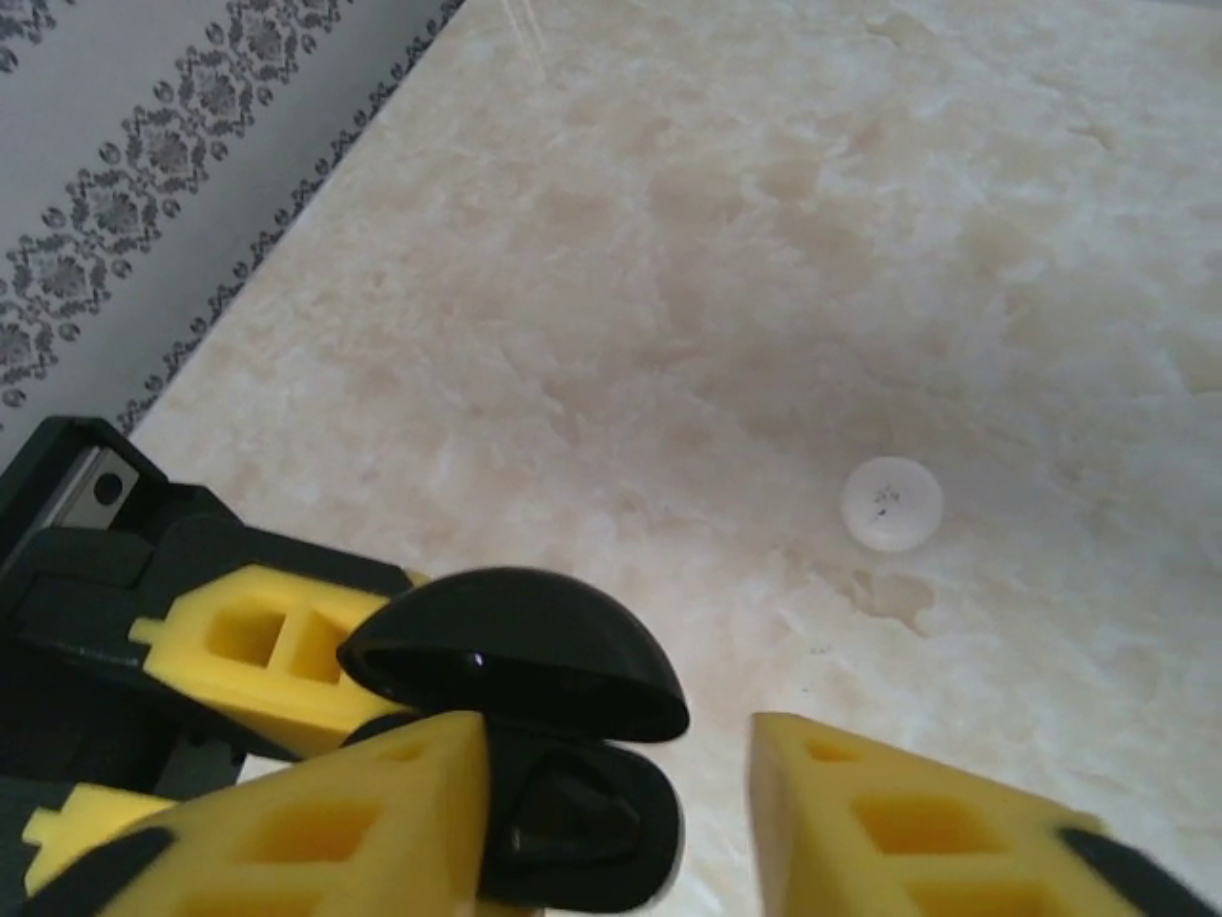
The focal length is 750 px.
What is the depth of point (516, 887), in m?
0.093
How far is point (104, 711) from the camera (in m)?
0.119
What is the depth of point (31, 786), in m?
0.098
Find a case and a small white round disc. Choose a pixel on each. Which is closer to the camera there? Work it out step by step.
Case: pixel (573, 826), depth ≈ 9.5 cm
Small white round disc: pixel (890, 507), depth ≈ 37.0 cm
Depths: 9.5 < 37.0
Answer: case
